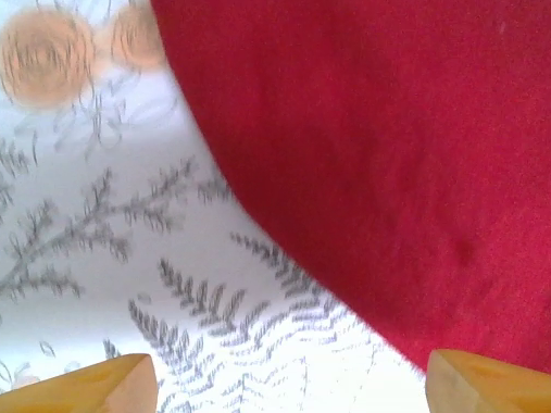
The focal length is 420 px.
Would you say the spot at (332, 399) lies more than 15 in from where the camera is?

No.

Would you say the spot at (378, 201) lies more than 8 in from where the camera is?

No.

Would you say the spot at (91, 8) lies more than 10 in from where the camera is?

No.

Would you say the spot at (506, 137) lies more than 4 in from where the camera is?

Yes.

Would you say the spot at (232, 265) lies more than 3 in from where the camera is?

Yes.

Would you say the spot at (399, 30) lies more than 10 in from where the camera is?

No.

